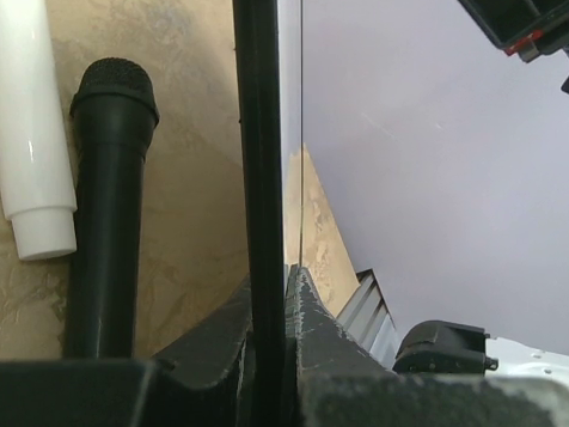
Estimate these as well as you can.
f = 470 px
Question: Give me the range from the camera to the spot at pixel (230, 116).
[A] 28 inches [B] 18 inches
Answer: B

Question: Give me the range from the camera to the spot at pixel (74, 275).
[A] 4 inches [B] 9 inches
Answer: B

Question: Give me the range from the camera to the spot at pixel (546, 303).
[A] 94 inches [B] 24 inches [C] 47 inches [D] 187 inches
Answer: B

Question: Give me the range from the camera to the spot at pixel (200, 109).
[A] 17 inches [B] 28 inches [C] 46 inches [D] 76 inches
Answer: A

